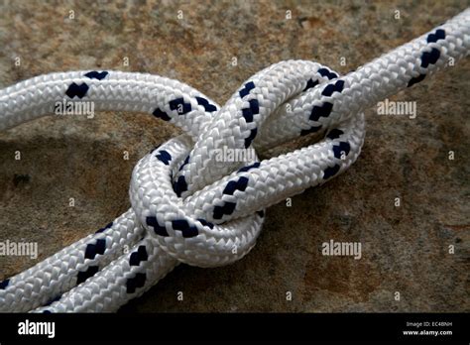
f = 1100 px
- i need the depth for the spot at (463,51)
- About 11.7 inches from the camera.
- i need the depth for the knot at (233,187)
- About 11.0 inches from the camera.
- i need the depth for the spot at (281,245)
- About 11.4 inches from the camera.
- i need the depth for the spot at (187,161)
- About 11.4 inches from the camera.
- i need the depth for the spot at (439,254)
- About 11.3 inches from the camera.
